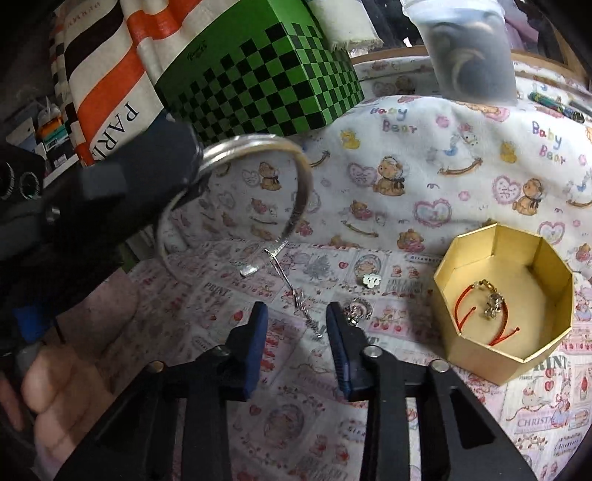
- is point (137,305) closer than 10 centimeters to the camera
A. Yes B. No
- B
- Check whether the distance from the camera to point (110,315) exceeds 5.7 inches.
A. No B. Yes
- B
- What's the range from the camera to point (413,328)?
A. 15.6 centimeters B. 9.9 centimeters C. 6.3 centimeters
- A
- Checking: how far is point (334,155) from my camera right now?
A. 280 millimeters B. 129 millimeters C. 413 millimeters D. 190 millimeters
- D
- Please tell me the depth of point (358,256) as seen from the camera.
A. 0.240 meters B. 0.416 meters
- A
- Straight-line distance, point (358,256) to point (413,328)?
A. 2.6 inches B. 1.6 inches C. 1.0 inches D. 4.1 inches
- D
